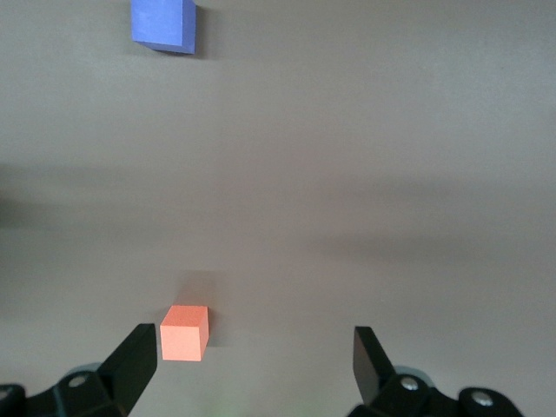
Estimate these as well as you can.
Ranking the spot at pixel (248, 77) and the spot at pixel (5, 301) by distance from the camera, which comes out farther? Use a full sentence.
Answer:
Between the spot at pixel (248, 77) and the spot at pixel (5, 301), the object deeper in the scene is the spot at pixel (5, 301).
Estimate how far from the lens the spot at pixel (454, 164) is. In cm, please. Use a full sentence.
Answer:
Looking through the camera, the spot at pixel (454, 164) is about 49.3 centimeters away.
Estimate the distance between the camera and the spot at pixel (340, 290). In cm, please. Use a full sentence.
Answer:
Along the camera's viewing axis, the spot at pixel (340, 290) is 55.4 centimeters out.
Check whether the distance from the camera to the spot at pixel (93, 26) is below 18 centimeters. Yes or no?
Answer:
no
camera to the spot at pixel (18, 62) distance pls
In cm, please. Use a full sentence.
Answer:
The spot at pixel (18, 62) lies at roughly 45.5 centimeters from the camera.
